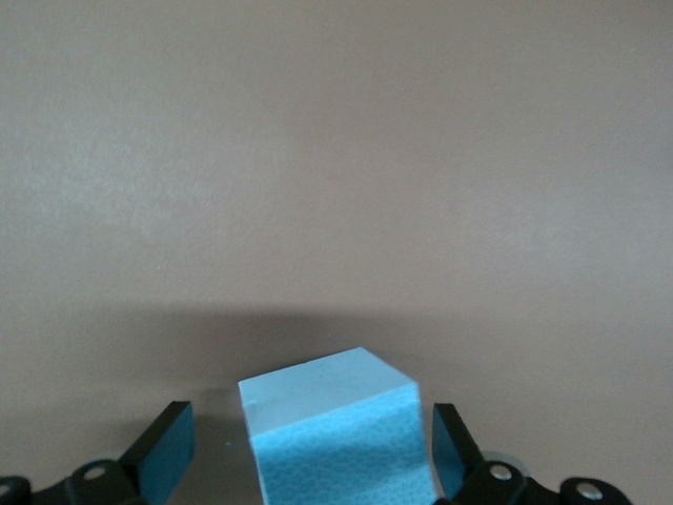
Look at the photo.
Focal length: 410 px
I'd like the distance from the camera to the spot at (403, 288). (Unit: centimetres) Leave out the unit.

19.0

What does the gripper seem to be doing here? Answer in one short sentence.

It seems to be lining up its open jaws around an object, either to pick it up or just after letting it go.

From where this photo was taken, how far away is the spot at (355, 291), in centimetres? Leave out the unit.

18.3

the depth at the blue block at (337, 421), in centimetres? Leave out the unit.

12.9

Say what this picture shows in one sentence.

A light blue block with a textured side sits between two black gripper jaws with blue inner faces, on a plain greyish-beige surface.

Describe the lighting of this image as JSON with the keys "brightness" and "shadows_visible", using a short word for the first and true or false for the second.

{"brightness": "moderate", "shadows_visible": true}

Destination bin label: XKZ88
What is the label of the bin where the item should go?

Bin XKZ88

